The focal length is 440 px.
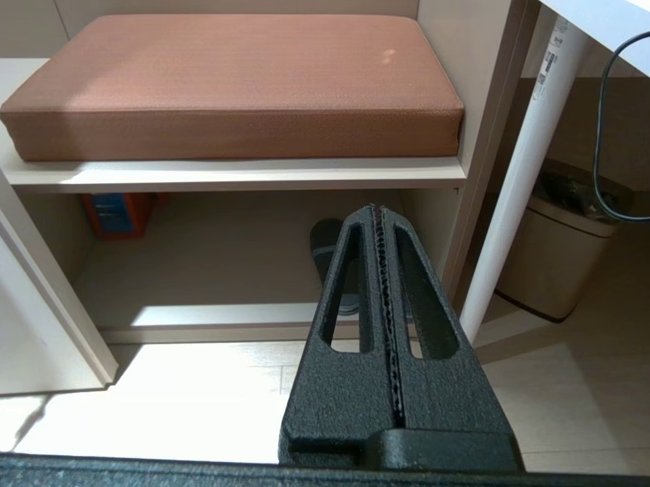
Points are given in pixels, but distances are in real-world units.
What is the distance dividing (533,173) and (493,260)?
0.162m

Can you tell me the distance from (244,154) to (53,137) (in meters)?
0.283

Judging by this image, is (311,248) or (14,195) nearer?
(14,195)

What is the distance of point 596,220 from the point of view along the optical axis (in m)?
0.787

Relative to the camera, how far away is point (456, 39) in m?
0.699

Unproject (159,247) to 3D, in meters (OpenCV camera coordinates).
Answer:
(-0.396, 0.011, 1.054)

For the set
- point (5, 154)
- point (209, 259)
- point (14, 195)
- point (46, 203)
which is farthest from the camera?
point (209, 259)

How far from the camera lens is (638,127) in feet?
3.869

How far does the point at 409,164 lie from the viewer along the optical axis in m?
0.686

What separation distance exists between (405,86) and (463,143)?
12.7 centimetres

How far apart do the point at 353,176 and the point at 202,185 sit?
0.743 feet

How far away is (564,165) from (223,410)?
855 mm

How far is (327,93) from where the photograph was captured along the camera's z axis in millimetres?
664

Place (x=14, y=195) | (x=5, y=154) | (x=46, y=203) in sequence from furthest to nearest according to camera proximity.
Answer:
(x=46, y=203) → (x=5, y=154) → (x=14, y=195)

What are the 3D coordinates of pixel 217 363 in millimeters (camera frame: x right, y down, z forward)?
(-224, 249, 907)

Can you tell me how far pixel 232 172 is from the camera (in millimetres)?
671

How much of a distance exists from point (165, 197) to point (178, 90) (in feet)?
1.831

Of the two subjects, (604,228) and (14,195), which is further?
(604,228)

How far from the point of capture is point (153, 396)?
85.8 centimetres

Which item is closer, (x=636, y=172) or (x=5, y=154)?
(x=5, y=154)

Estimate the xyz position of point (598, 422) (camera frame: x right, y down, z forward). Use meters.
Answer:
(0.519, 0.340, 0.813)

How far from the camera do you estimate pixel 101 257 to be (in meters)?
1.034

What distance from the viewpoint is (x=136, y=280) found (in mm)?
989
